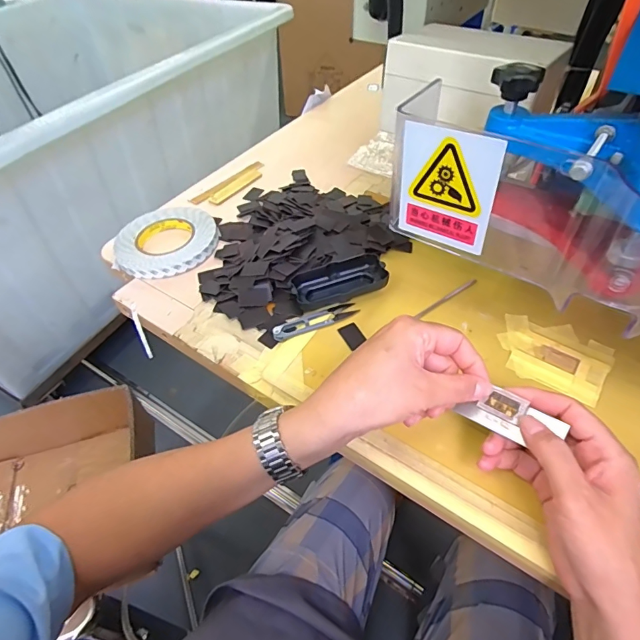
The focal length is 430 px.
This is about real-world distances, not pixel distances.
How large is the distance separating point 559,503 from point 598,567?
0.040 metres

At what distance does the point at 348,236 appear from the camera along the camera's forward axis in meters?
0.564

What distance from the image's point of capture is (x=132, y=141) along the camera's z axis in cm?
120.5

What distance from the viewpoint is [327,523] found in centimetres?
54.2

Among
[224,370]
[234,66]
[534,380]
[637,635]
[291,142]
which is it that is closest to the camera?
[637,635]

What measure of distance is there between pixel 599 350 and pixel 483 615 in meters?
0.319

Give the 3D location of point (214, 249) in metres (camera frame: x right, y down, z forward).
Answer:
(-0.147, -0.099, 0.599)

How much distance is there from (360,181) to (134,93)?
0.775 metres

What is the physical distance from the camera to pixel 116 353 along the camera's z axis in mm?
1452

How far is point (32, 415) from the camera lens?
2.161 ft

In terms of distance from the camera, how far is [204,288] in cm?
55.1

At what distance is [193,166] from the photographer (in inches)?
59.17

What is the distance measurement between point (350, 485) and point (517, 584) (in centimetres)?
22.5

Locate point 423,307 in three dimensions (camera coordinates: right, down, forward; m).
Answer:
(0.121, -0.014, 0.501)

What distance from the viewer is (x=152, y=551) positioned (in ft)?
1.083

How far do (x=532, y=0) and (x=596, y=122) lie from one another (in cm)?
56.9

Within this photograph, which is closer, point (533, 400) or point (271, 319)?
point (533, 400)

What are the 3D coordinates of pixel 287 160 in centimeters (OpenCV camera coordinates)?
(-5.9, -28.8, 76.9)

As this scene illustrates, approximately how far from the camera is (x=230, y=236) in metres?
0.623

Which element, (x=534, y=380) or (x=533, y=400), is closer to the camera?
(x=533, y=400)

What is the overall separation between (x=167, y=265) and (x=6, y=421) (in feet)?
1.197

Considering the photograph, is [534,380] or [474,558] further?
[474,558]

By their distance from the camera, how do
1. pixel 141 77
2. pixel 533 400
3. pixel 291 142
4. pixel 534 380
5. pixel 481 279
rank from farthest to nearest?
pixel 141 77 → pixel 291 142 → pixel 481 279 → pixel 534 380 → pixel 533 400
